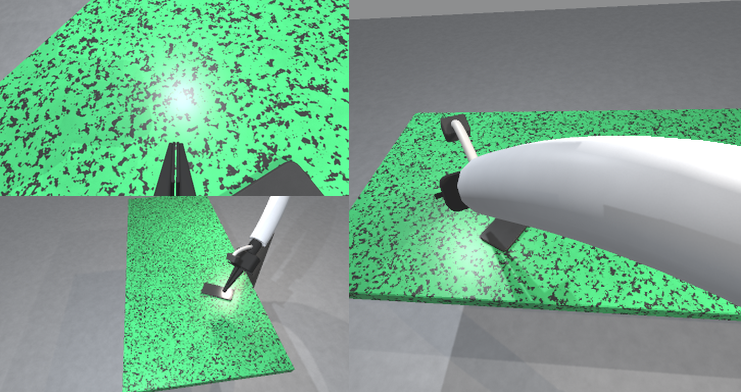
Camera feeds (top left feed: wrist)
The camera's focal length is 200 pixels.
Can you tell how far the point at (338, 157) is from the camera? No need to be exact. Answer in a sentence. The depth is 215 mm.
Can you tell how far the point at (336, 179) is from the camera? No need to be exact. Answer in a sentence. The depth is 206 mm.
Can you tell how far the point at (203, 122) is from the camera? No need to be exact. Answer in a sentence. The depth is 250 mm.
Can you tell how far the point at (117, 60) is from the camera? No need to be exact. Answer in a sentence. The depth is 310 mm.
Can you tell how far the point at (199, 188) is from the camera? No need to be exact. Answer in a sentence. The depth is 216 mm.
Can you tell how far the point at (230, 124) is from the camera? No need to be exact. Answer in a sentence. The depth is 245 mm.
